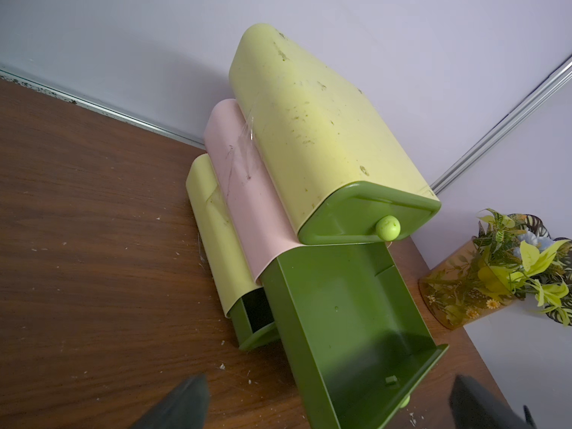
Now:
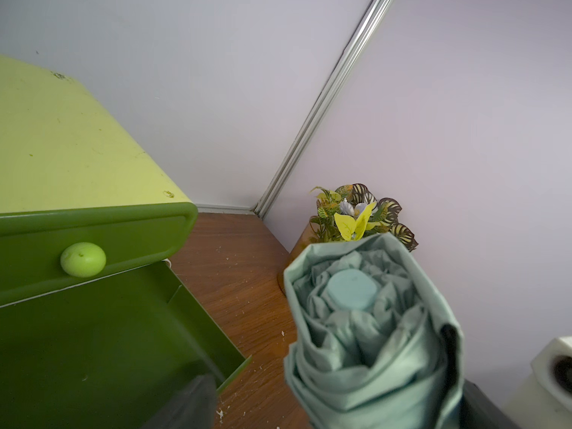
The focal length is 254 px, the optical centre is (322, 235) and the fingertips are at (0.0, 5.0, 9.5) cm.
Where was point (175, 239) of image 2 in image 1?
[415, 227]
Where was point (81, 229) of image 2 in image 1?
[387, 204]
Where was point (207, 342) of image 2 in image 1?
[400, 319]
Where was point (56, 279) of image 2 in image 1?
[365, 236]
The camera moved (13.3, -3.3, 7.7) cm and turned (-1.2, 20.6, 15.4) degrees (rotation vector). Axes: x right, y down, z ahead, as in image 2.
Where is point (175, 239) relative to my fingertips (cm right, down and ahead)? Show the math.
In image 1: (415, 227)
Lens distortion: small
Corrected for the turn = (415, 227) rotated by (1.2, -20.6, -15.4) degrees = (315, 211)
Parallax in x = 315 − 175 = 140 px
Pixels from centre = 315 − 322 = -7 px
Depth = (focal length × move right − pixels from centre × move ahead) / parallax = (254 × 13.3 − (-7) × 7.7) / 140 = (3378.2 − (-53.9)) / 140 = 3432.1 / 140 = 24.5 cm
Right of the camera = (x − centre x) × depth / focal length = (175 − 322) × 24.5 / 254 = -14.2 cm
Down from the camera = (y − centre y) × depth / focal length = (239 − 235) × 24.5 / 254 = 0.4 cm
From the fingertips = (right, down, depth) − fingertips = (-14.2, 0.4, 24.5) − (0.0, 5.0, 9.5) = (-14.2, -4.6, 15.0) cm
Between the fingers? no
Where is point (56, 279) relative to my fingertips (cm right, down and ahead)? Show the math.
In image 1: (365, 236)
Lens distortion: small
Corrected for the turn = (365, 236) rotated by (1.2, -20.6, -15.4) degrees = (272, 232)
Parallax in x = 272 − 56 = 216 px
Pixels from centre = 272 − 322 = -50 px
Depth = (focal length × move right − pixels from centre × move ahead) / parallax = (254 × 13.3 − (-50) × 7.7) / 216 = (3378.2 − (-385)) / 216 = 3763.2 / 216 = 17.4 cm
Right of the camera ≈ -18.3 cm
Down from the camera ≈ 2.8 cm
From the fingertips = (right, down, depth) − fingertips = (-18.3, 2.8, 17.4) − (0.0, 5.0, 9.5) = (-18.3, -2.2, 7.9) cm
Between the fingers? no
